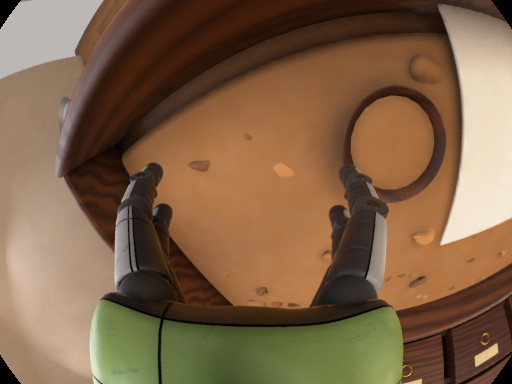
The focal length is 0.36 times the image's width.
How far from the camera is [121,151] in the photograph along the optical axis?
1.044ft

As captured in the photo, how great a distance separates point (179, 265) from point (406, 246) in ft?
1.591

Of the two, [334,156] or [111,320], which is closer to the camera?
[111,320]

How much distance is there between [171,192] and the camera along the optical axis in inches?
11.22

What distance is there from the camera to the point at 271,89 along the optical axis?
16.3 centimetres

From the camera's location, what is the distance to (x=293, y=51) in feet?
0.523

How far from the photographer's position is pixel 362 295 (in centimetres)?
3.7

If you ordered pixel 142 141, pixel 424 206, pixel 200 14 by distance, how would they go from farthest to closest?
pixel 142 141 > pixel 424 206 > pixel 200 14

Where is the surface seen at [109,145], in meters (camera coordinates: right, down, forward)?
(-0.295, -0.094, 0.277)

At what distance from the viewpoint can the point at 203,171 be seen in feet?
0.792

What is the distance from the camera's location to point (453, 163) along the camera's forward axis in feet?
0.425

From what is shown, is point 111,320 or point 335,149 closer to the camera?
point 111,320

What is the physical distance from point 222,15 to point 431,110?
192mm

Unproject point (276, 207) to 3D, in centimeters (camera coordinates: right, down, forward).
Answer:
(2.7, 2.1, 24.1)

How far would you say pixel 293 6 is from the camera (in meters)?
0.088

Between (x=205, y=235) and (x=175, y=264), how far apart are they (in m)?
0.165

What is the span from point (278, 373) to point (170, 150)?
26.9 cm

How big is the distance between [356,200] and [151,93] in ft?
0.758

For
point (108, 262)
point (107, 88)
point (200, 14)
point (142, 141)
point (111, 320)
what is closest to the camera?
point (111, 320)

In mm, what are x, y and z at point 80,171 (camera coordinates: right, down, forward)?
(-327, -38, 228)

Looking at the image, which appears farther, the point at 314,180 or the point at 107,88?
the point at 314,180

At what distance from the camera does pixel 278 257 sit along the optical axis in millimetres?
298

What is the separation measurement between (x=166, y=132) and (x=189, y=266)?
14.01 inches
